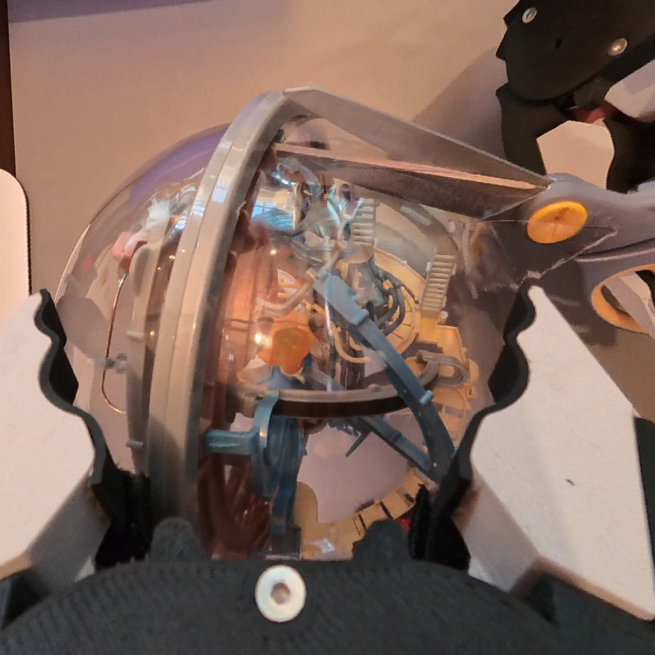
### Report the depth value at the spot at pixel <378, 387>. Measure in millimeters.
about 112mm

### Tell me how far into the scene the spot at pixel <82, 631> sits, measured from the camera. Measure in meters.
about 0.044m

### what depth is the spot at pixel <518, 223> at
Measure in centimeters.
about 14.5cm

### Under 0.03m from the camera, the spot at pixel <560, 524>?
no

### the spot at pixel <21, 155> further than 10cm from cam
yes

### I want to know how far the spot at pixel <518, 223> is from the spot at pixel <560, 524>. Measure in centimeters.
about 10.7cm

